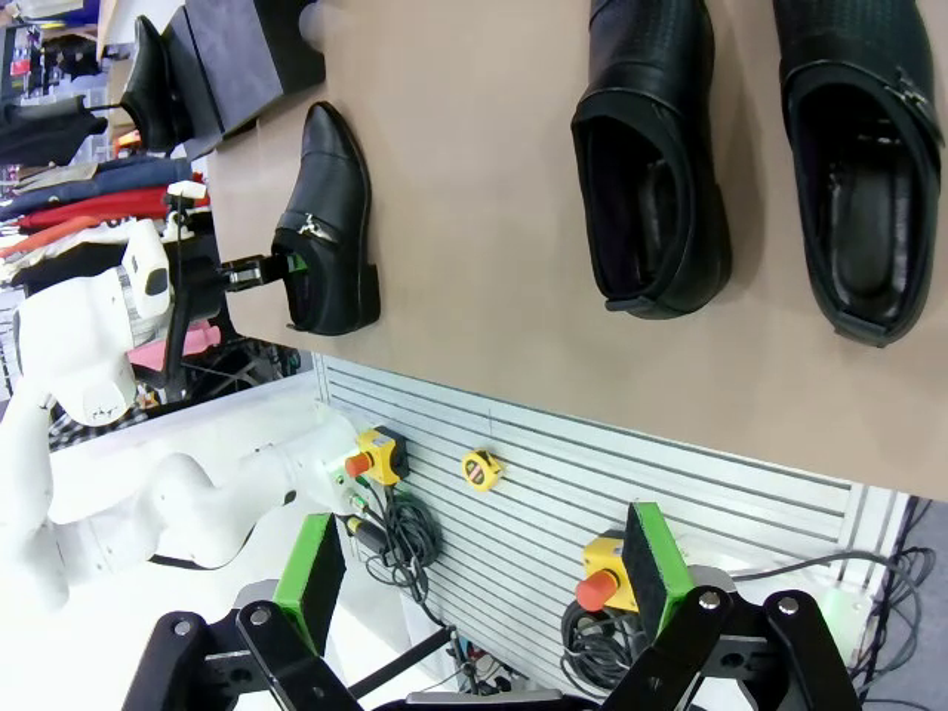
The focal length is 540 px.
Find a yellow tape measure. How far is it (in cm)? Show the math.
Position in the image: (482, 470)
Endpoints: (466, 454), (495, 484)
Size in the image = √((495 - 466)² + (484 - 454)²) = 42 px
True size ≈ 6.1 cm
Depth = focal length × true size / size in the image = 540 × 6.1 / 42 = 78.4 cm
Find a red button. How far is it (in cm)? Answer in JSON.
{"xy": [600, 585], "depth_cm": 54.9}
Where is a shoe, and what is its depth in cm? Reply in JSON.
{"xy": [656, 221], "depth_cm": 31.6}
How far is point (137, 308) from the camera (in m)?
0.446
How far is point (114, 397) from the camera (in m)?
0.455
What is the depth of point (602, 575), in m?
0.559
